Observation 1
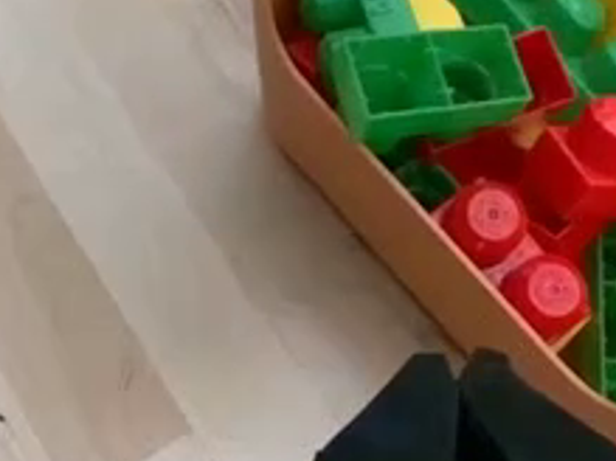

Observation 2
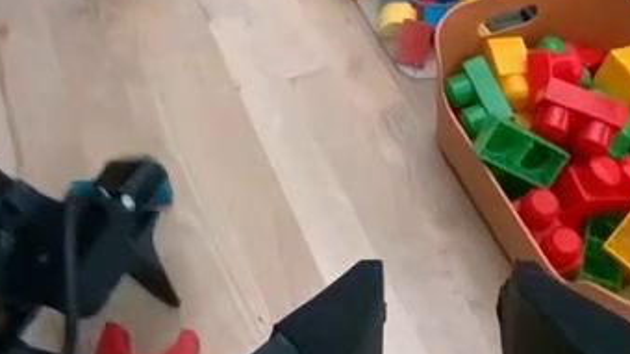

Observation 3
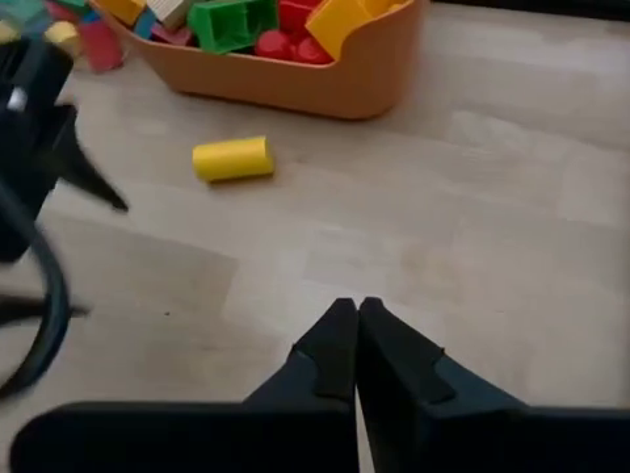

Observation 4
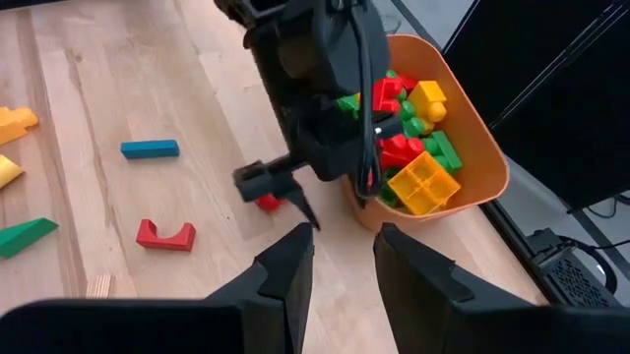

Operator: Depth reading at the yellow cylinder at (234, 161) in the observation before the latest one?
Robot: 34.7 centimeters.
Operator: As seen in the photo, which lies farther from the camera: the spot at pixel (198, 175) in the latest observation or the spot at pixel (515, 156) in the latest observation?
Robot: The spot at pixel (515, 156) in the latest observation.
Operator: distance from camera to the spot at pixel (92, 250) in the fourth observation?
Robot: 39.6 centimeters.
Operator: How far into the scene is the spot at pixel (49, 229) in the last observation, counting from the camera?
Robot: 39.6 centimeters.
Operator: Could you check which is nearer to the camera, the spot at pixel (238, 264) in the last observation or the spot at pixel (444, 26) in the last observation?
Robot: The spot at pixel (238, 264) in the last observation.
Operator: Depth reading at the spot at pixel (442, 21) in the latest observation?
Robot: 206.7 centimeters.
